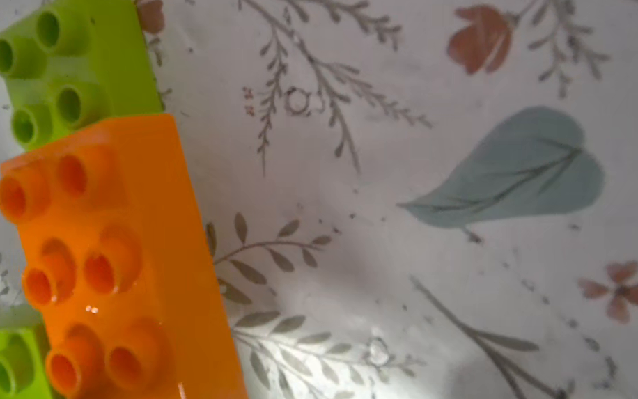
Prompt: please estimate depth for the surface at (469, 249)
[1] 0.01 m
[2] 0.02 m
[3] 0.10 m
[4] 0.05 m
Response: 3

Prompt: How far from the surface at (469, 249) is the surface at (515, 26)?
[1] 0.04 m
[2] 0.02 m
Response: 1

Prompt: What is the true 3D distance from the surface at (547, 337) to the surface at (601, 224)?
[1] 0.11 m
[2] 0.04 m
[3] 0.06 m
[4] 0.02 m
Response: 4

